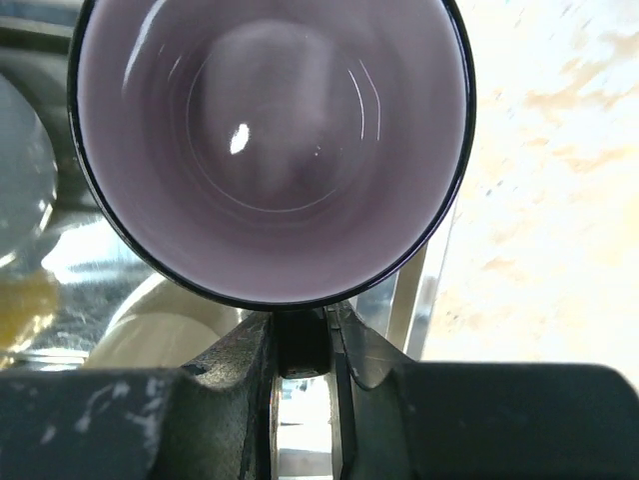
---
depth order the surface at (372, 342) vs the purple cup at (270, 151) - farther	purple cup at (270, 151)
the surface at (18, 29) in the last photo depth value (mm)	159
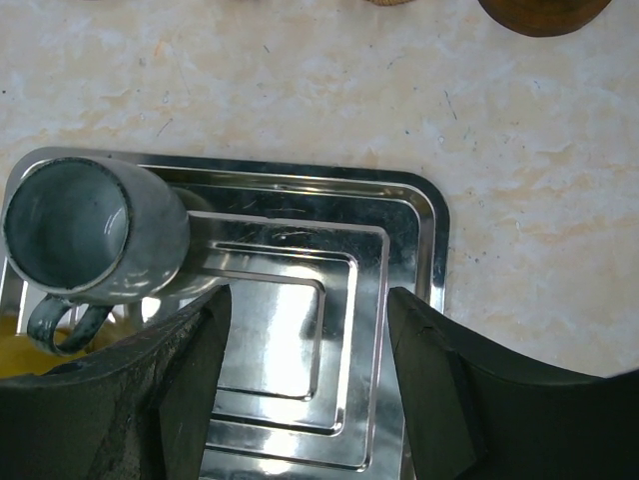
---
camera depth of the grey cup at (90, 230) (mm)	285
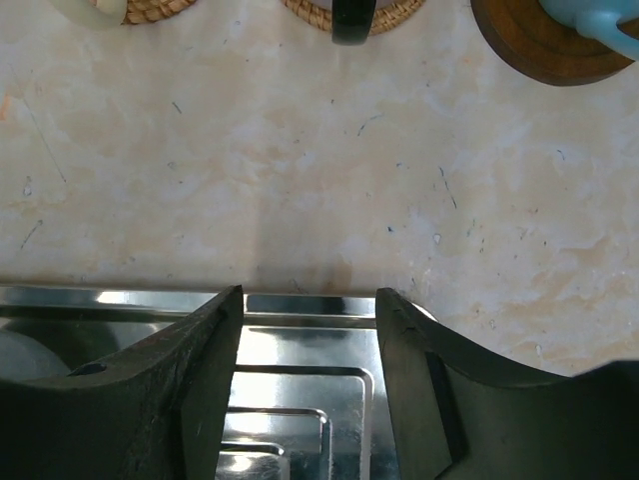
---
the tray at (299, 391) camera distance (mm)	211
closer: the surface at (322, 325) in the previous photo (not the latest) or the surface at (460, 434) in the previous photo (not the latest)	surface at (460, 434) in the previous photo (not the latest)
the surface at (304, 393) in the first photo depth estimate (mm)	239
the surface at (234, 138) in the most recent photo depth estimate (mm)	209
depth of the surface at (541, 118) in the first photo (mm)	203
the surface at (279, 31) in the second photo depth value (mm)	313
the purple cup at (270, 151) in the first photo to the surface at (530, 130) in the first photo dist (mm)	153
